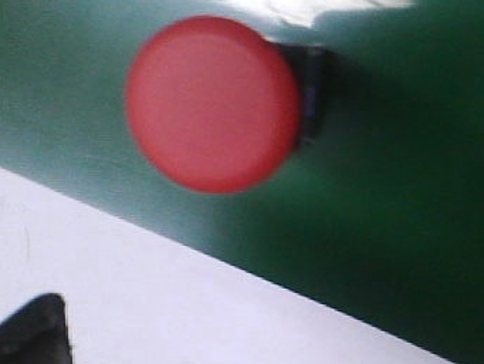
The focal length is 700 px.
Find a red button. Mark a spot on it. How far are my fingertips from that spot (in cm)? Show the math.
Where the fingertips would meet: at (317, 343), depth ≈ 11.7 cm
Red button: at (213, 100), depth ≈ 12.7 cm
Ahead = object depth − fingertip depth = 12.7 − 11.7 = 1.0 cm
Right of the fingertips ≈ -1.9 cm
Down from the fingertips ≈ -4.1 cm
Total distance = √(ahead² + right² + down²) = √(1.0² + (-1.9)² + (-4.1)²) = 4.6 cm
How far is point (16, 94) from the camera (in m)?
0.232
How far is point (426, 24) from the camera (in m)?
0.214
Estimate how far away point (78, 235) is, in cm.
31.5
